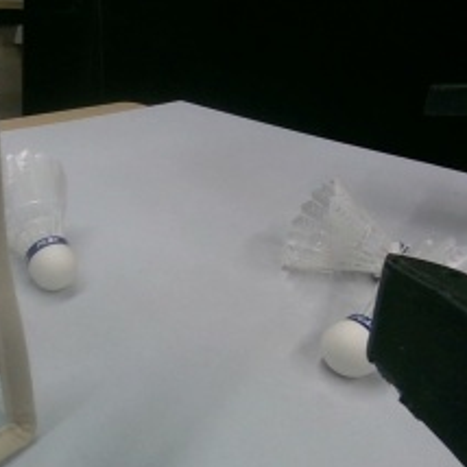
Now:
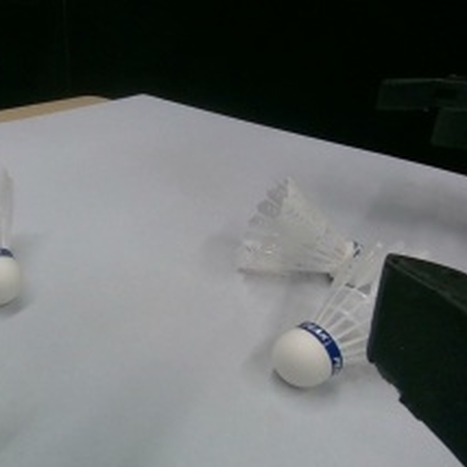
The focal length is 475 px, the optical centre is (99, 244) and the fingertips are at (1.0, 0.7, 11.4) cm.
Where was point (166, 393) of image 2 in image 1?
[217, 377]
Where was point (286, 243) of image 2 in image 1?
[332, 242]
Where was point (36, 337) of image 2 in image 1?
[90, 320]
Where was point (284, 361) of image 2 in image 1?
[332, 351]
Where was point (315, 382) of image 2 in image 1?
[363, 373]
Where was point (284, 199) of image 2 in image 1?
[331, 198]
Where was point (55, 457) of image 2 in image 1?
[115, 427]
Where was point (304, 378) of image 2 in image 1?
[352, 368]
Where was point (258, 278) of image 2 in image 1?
[302, 275]
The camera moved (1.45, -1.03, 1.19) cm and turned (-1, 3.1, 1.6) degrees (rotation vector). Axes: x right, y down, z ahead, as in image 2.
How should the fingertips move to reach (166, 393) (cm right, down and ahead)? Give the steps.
Match in image 1: (217, 377)
Lens distortion: small
With the camera's turn undone = (217, 377) rotated by (1, -3.1, -1.6) degrees = (193, 364)
Parallax in y = 364 − 393 = -29 px
Pixels from centre = 364 − 244 = 120 px
Depth = (focal length × move down − pixels from centre × move ahead) ÷ parallax = (475 × (-1.03) − 120 × 1.19) ÷ (-29) = (-489.25 − 142.8) ÷ (-29) = -632.05 ÷ (-29) = 21.8 cm
Right of the camera = (x − centre x) × depth ÷ focal length = (166 − 99) × 21.8 ÷ 475 = 3.1 cm
Down from the camera = (y − centre y) × depth ÷ focal length = (393 − 244) × 21.8 ÷ 475 = 6.8 cm
From the fingertips = (right, down, depth) − fingertips = (3.1, 6.8, 21.8) − (1.0, 0.7, 11.4) = (2.1, 6.1, 10.4) cm
Between the fingers? no
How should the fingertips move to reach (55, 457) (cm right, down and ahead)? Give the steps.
Match in image 1: (115, 427)
Lens distortion: small
With the camera's turn undone = (115, 427) rotated by (1, -3.1, -1.6) degrees = (94, 417)
Parallax in y = 417 − 457 = -40 px
Pixels from centre = 417 − 244 = 173 px
Depth = (focal length × move down − pixels from centre × move ahead) ÷ parallax = (475 × (-1.03) − 173 × 1.19) ÷ (-40) = (-489.25 − 205.87) ÷ (-40) = -695.12 ÷ (-40) = 17.4 cm
Right of the camera = (x − centre x) × depth ÷ focal length = (55 − 99) × 17.4 ÷ 475 = -1.6 cm
Down from the camera = (y − centre y) × depth ÷ focal length = (457 − 244) × 17.4 ÷ 475 = 7.8 cm
From the fingertips = (right, down, depth) − fingertips = (-1.6, 7.8, 17.4) − (1.0, 0.7, 11.4) = (-2.6, 7.1, 6.0) cm
Between the fingers? no
